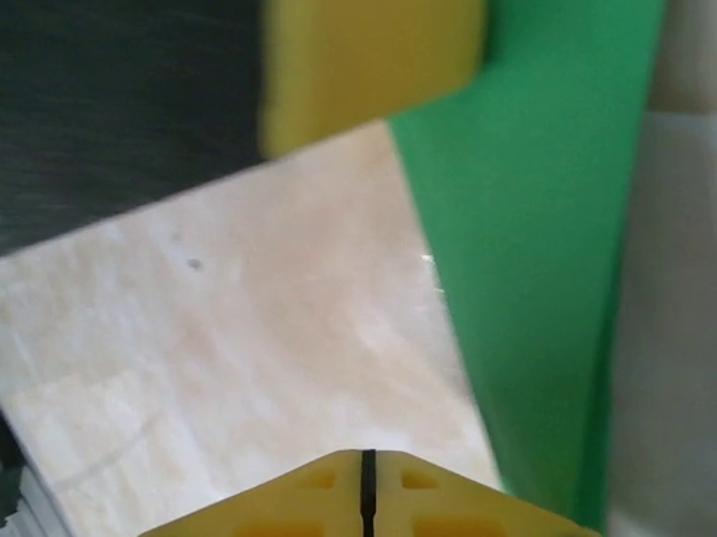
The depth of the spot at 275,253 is 13.2 centimetres.
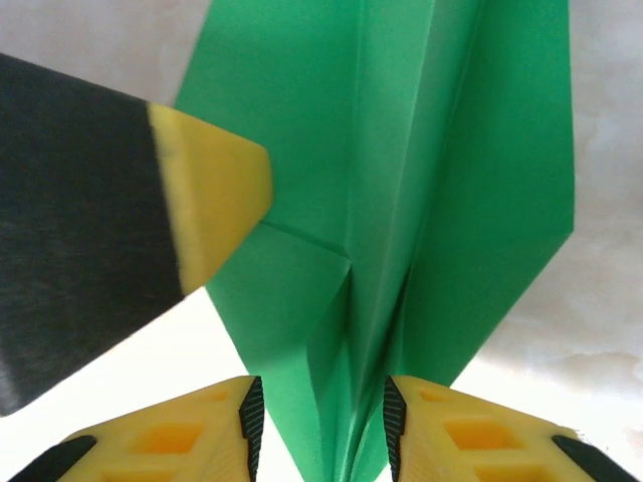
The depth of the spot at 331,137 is 11.3 centimetres.
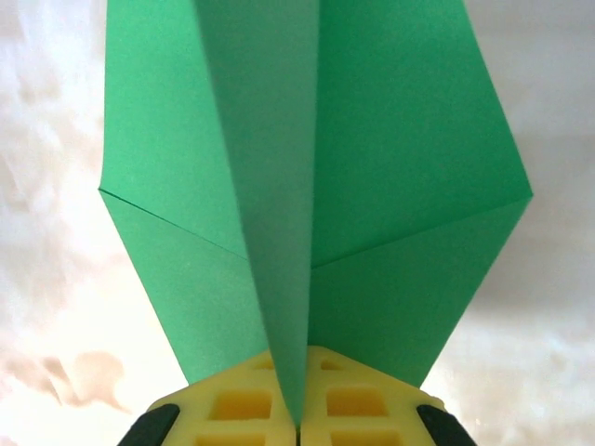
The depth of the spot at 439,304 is 9.5 centimetres.
